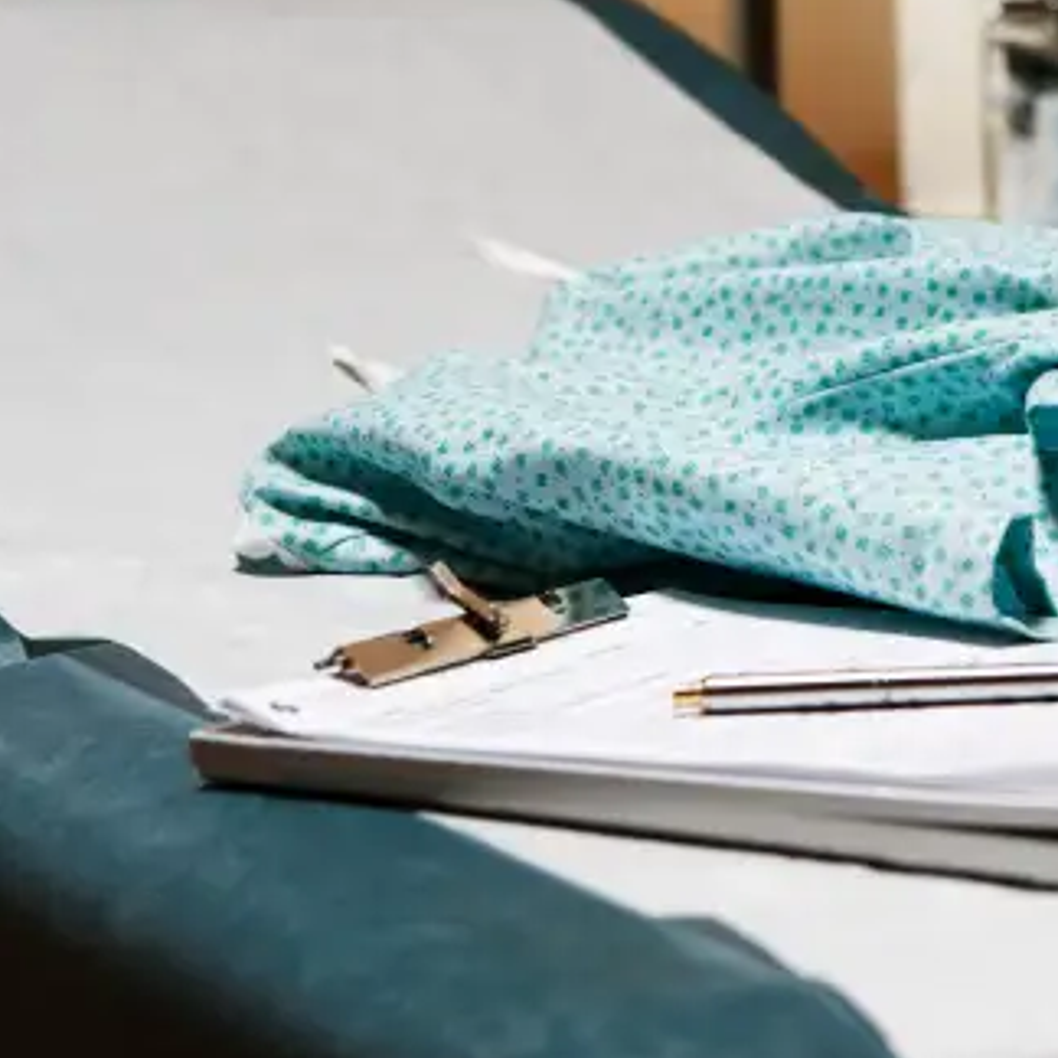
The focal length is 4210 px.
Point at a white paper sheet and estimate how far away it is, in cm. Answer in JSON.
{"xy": [932, 749], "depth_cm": 104.5}
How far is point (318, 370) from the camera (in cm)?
174.9
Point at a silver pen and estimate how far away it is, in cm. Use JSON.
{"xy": [929, 684], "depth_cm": 109.3}
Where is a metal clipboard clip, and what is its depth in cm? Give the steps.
Location: (475, 631)
Opposite edges: (318, 667), (622, 595)
Size in pixels = √((622 − 318)² + (667 − 595)²) = 312 px
Physical size ≈ 8.8 cm
Distance = focal length × physical size ÷ size in pixels = 4210 × 8.8 ÷ 312 = 118.7 cm
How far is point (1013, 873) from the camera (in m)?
1.011
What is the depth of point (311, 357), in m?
1.763
